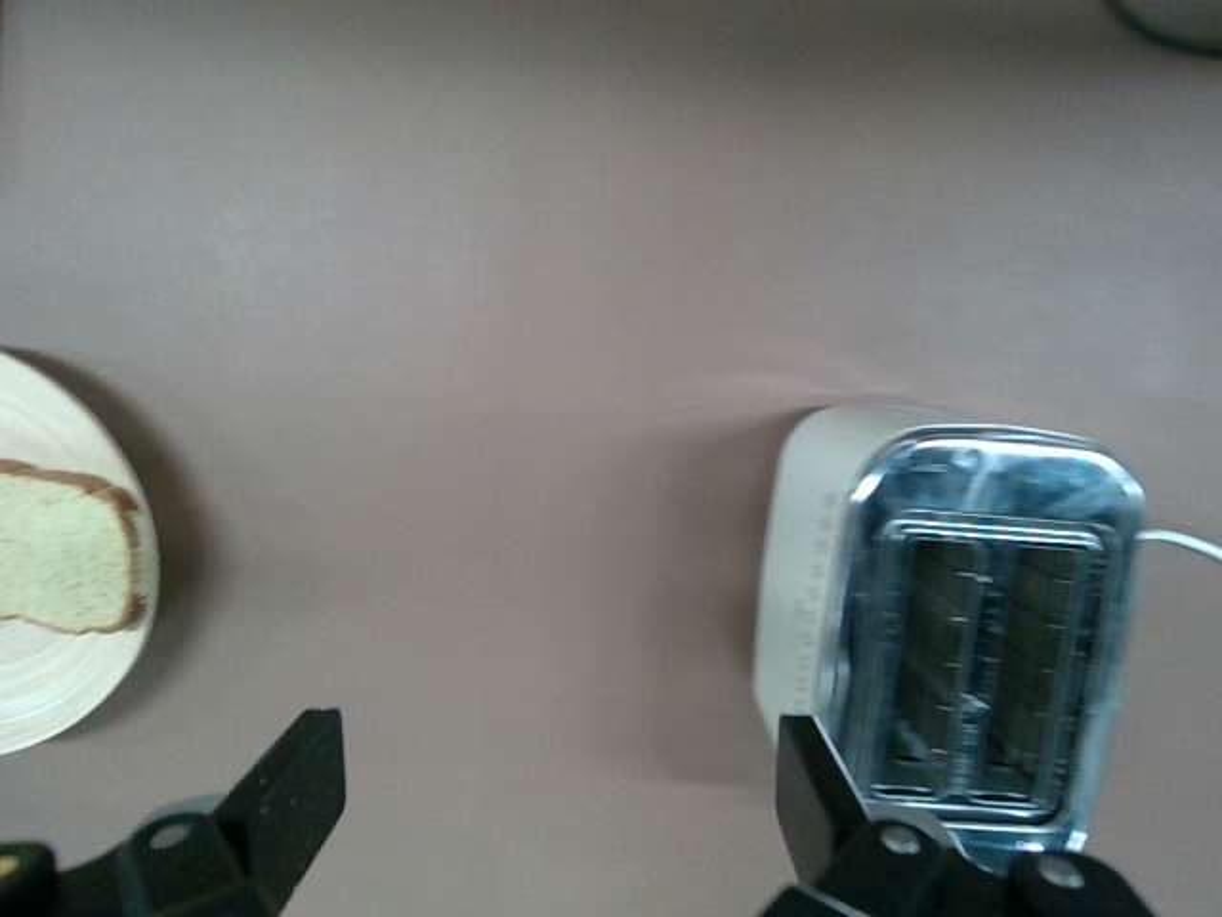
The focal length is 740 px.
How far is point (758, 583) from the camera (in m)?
0.553
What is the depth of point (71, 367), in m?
0.526
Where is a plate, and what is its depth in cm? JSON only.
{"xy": [58, 677], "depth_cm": 53.4}
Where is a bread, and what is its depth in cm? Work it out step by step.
Location: (69, 574)
Edge pixels: (71, 472), (71, 633)
Size in the image = 633 − 472 = 161 px
True size ≈ 11.3 cm
Distance from the camera = focal length × true size ÷ size in the image = 740 × 11.3 ÷ 161 = 51.9 cm
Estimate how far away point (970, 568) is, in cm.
38.0
